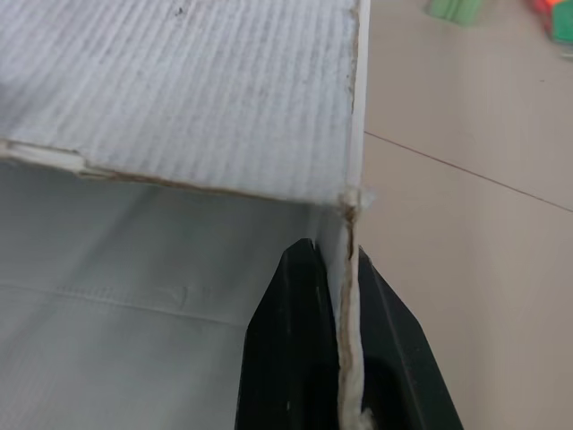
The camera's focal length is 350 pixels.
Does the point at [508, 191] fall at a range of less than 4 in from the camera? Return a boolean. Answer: False
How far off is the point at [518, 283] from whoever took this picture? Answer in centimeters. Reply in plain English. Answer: Measured from the camera, the point at [518, 283] is 13.2 cm away.
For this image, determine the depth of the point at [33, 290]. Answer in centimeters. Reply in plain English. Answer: The distance between the lens and the point at [33, 290] is 11.9 cm.
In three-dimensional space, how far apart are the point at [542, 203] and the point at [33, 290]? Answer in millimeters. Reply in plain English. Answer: The distance from the point at [542, 203] to the point at [33, 290] is 206 mm.
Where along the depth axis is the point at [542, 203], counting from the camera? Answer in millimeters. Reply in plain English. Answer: The z-distance from the camera to the point at [542, 203] is 155 mm.
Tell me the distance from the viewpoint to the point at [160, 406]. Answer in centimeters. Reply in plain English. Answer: Relative to the camera, the point at [160, 406] sits at a depth of 10.1 cm.
